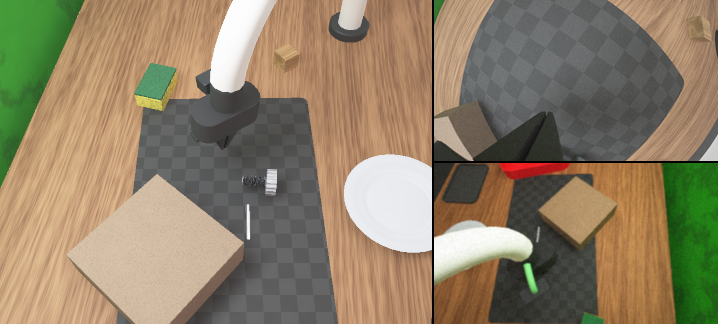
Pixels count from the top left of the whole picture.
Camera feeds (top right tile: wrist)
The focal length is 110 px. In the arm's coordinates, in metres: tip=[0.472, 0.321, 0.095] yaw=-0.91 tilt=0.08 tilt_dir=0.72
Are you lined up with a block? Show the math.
Block: pixel (692, 31)
Spot straight below the gripper: (552, 103)
Offset right in the image ≈ 0.232 m
Offset up in the image ≈ 0.125 m
Image right, in the arm's axes = (cos(yaw), sin(yaw)) = (cos(-0.91), sin(-0.91)) = (0.614, -0.790)
Image up, in the arm's axes = (-sin(yaw), cos(yaw)) = (0.790, 0.614)
Move = offset right × image right + offset up × image up = 0.232 × (0.614, -0.790) + 0.125 × (0.790, 0.614) = (0.241, -0.107) m
Goal = tip + move = (0.472, 0.321) + (0.241, -0.107) = (0.713, 0.214) m
Distance to move = √(0.241² + (-0.107)²) = 0.264 m
Lined up (within 0.02 m)? 0.264 ≥ 0.02, so no
